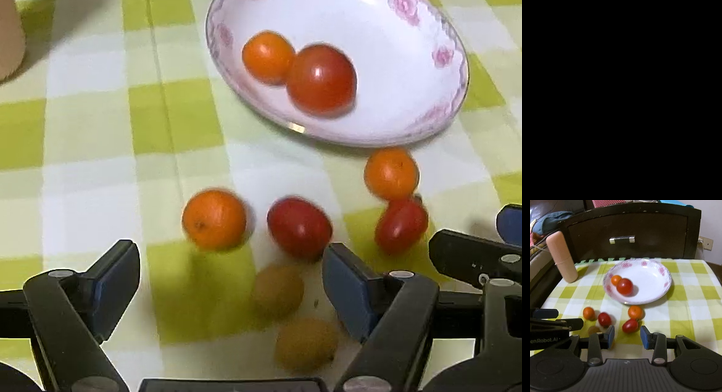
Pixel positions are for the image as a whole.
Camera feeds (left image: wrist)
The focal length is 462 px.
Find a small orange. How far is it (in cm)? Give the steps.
Position in the image: (267, 57)
Endpoints: (256, 79), (278, 33)
Apparent size = sqrt((278 - 256)**2 + (79 - 33)**2) = 51 px
True size ~ 3.2 cm
Depth = focal length * true size / apparent size = 462 * 3.2 / 51 = 29.0 cm
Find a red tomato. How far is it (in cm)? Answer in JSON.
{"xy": [322, 80], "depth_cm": 26.4}
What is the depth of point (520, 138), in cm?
30.0
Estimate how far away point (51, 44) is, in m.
0.32
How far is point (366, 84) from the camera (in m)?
0.31
